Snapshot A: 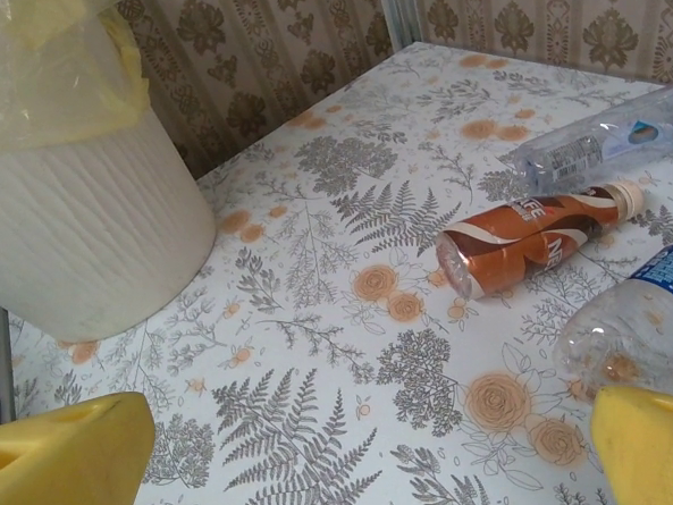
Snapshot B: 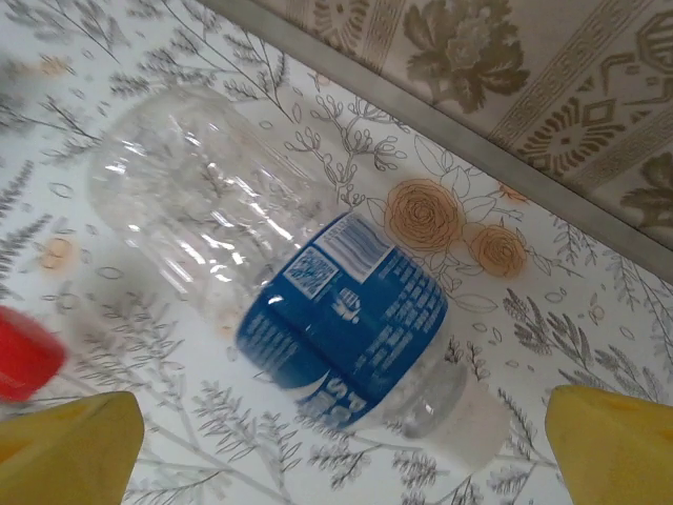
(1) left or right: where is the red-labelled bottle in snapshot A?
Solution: right
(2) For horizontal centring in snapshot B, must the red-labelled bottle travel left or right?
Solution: right
